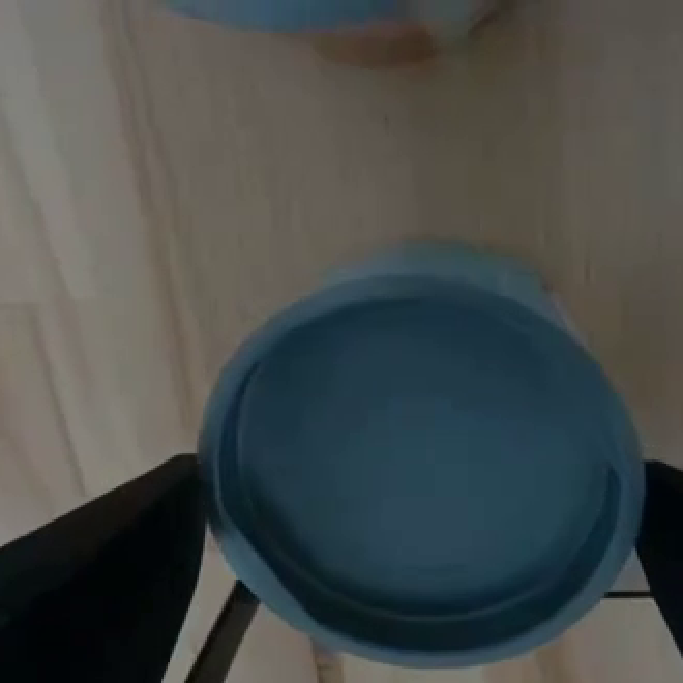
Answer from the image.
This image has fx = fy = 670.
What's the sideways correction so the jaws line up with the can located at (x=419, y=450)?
left 3 mm
